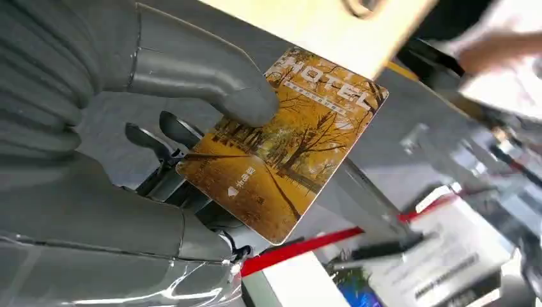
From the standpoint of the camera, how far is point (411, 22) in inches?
20.51

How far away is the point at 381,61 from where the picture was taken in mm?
554
